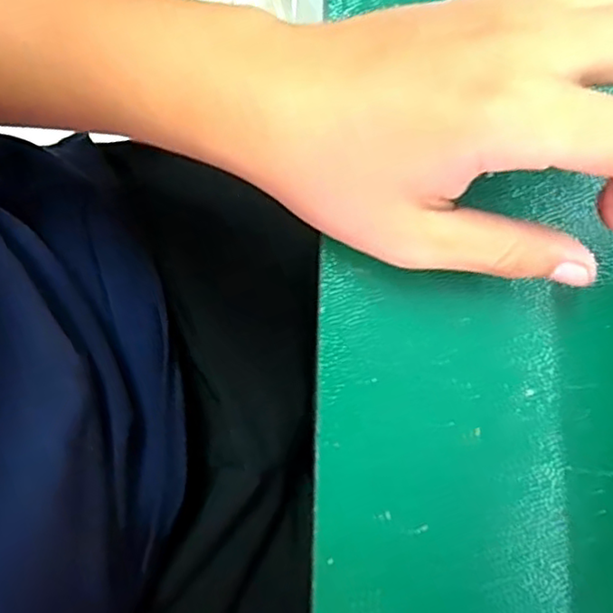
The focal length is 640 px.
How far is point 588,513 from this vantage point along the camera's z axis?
0.776ft

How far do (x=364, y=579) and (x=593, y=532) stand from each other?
8.1 cm

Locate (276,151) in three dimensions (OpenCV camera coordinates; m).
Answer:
(-0.009, -0.047, 0.185)

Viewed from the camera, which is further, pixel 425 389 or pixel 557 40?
pixel 425 389

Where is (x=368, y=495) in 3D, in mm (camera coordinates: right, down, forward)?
(21, 65, 234)

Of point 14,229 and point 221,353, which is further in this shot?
point 221,353

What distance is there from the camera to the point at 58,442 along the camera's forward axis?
30.0 cm

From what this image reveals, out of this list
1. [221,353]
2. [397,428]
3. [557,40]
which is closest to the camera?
[557,40]

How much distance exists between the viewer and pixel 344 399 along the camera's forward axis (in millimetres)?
234

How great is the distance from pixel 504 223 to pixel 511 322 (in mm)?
49

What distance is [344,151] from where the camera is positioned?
17.8 centimetres

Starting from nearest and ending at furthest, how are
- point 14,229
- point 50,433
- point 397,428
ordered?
1. point 397,428
2. point 50,433
3. point 14,229

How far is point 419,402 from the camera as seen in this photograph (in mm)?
235

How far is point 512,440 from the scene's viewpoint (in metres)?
0.236

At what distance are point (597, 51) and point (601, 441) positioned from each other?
0.446 ft

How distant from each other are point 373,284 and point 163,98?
0.099 meters

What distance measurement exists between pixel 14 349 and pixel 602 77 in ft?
0.840

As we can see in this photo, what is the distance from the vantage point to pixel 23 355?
11.48 inches

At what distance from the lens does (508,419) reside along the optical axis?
23.6 cm

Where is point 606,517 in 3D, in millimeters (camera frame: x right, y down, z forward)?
(103, 72, 237)

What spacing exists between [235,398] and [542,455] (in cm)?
22.7

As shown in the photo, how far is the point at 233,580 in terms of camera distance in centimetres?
40.3

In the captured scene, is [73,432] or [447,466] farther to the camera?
[73,432]
